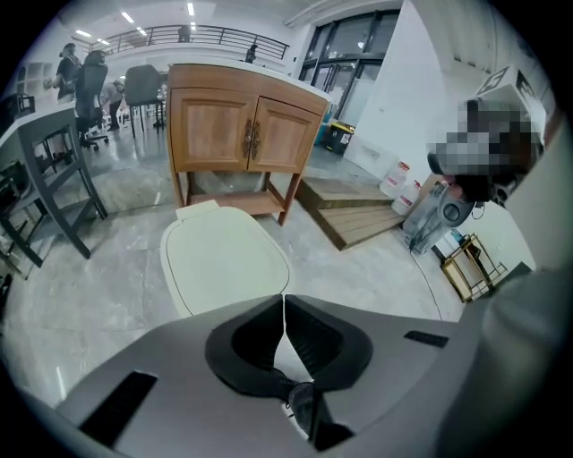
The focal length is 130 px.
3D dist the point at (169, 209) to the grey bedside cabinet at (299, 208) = No grey bedside cabinet visible.
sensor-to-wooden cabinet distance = 41.4 centimetres.
